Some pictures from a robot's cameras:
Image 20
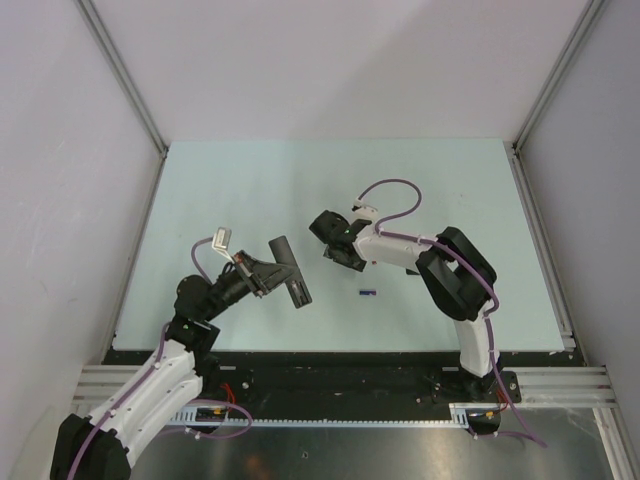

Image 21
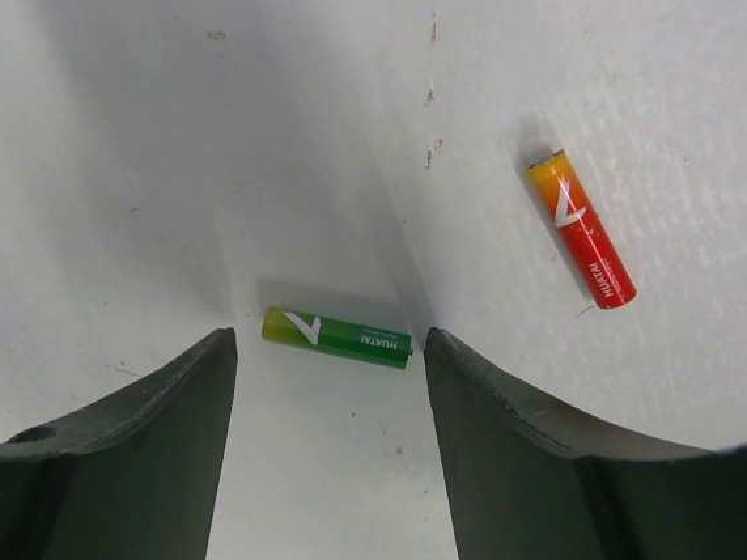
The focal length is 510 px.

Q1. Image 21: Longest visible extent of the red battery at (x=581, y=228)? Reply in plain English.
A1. Tip to tip, the red battery at (x=581, y=228) measures about 4.3 centimeters.

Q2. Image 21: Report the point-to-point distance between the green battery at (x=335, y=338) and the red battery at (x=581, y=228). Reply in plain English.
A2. The straight-line distance between the green battery at (x=335, y=338) and the red battery at (x=581, y=228) is 7.1 centimeters.

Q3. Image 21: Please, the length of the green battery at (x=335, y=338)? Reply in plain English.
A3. Physically, the green battery at (x=335, y=338) is about 4.4 centimeters in length.

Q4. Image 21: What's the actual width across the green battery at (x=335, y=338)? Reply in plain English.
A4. The green battery at (x=335, y=338) has a width of 1.0 centimeters.

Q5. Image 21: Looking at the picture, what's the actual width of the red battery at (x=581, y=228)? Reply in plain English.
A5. The red battery at (x=581, y=228) is approximately 1.0 centimeters in width.

